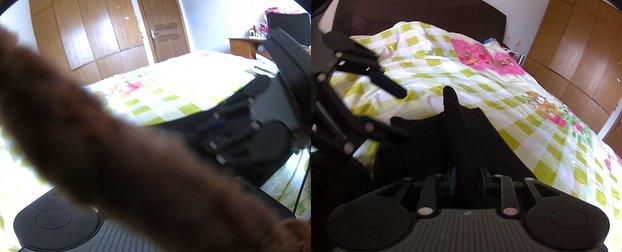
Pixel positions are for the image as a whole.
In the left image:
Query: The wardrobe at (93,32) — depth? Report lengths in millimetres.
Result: About 1616 mm
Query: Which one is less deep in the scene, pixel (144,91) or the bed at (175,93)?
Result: The bed at (175,93)
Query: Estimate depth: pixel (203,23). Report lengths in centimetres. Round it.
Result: About 199 cm
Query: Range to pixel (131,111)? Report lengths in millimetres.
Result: About 471 mm
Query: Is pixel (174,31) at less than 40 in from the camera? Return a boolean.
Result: False
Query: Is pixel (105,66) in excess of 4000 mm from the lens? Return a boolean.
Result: False
